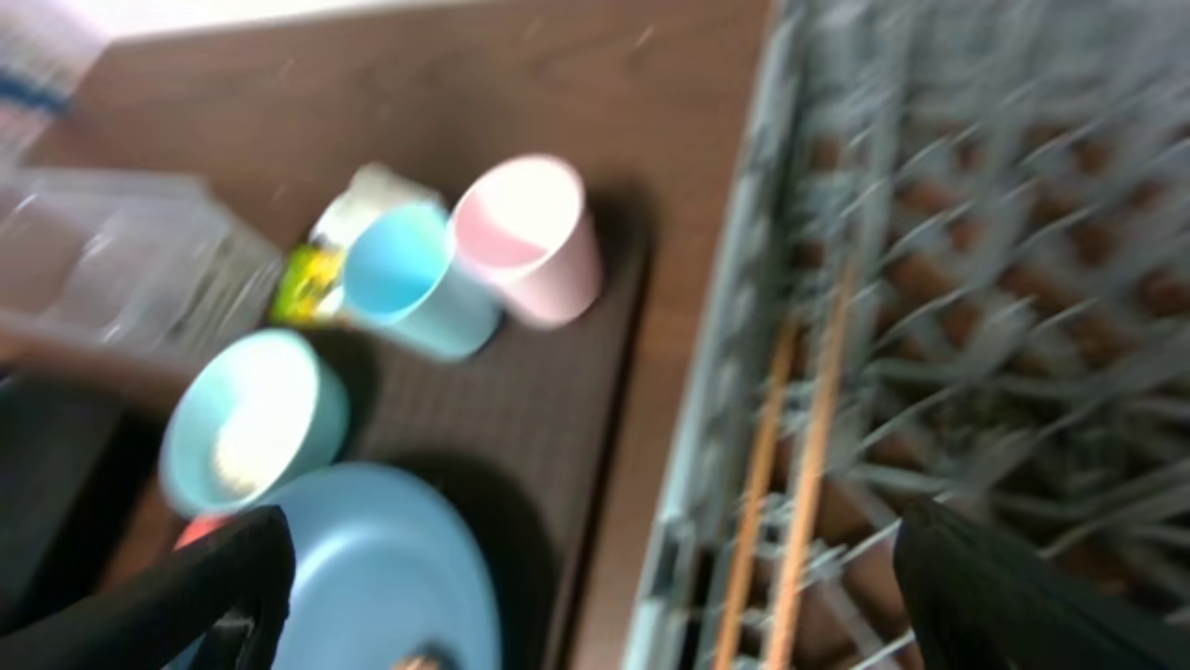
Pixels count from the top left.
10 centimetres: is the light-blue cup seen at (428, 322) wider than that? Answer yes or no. No
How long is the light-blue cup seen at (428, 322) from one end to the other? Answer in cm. 9.7 centimetres
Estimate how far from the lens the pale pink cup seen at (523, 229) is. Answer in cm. 36.9 centimetres
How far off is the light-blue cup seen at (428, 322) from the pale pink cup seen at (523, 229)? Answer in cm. 8.0 centimetres
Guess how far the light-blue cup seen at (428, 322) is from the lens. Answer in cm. 34.7 centimetres
